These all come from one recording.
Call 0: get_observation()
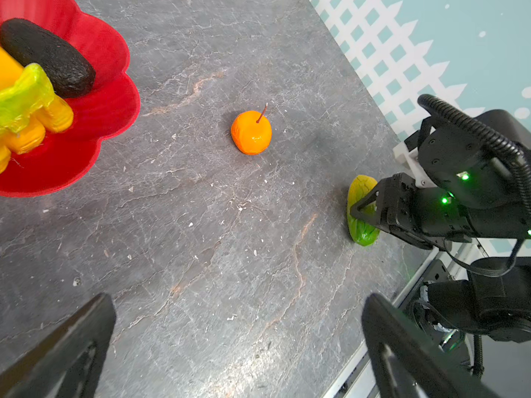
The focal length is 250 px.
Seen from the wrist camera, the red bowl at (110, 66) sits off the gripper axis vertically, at two inches up.
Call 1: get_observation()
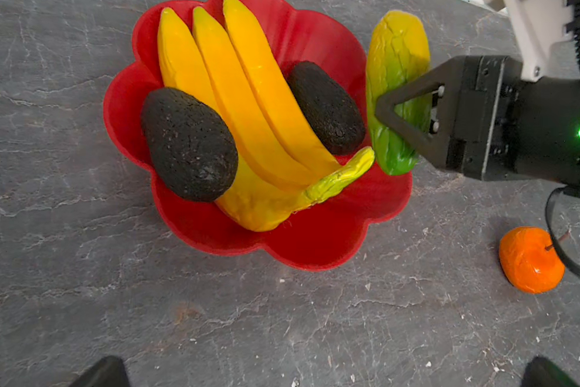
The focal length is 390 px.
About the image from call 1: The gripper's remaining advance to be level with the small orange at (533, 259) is nine inches.
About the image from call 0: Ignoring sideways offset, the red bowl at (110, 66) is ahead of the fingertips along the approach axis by ten inches.
